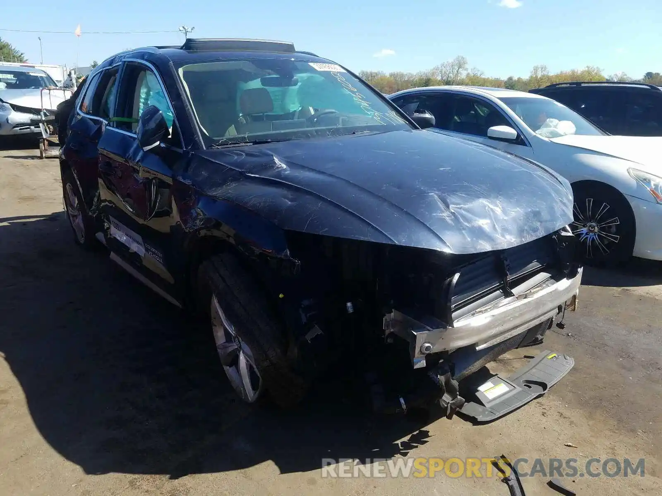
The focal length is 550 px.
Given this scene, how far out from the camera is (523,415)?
3033 mm

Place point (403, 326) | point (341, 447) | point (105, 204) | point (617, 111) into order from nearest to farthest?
1. point (403, 326)
2. point (341, 447)
3. point (105, 204)
4. point (617, 111)

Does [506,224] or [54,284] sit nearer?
[506,224]

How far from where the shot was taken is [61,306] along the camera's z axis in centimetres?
439

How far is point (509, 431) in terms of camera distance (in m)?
2.89

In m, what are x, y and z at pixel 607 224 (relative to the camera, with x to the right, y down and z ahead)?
(2.62, -0.23, 5.26)

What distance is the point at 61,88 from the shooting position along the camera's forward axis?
13.2 m

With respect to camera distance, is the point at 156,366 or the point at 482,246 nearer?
the point at 482,246

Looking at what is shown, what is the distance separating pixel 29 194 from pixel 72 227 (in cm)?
328

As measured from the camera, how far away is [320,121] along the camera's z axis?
3609mm

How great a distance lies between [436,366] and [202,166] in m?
1.61

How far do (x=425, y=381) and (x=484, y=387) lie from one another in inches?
22.2

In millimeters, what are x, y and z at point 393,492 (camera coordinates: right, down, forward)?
(278, 1083, 2457)

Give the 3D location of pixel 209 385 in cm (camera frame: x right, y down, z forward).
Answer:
(-72, 81, 328)

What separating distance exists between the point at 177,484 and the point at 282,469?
1.56ft

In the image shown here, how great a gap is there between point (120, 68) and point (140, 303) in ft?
6.08

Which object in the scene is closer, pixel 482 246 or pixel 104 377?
pixel 482 246

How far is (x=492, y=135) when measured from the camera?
5676 millimetres

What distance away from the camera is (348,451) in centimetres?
271

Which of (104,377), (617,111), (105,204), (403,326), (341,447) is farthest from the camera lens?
(617,111)

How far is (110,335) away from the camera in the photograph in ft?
12.8

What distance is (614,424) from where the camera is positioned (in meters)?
2.97

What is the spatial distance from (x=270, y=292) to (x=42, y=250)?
4247 mm
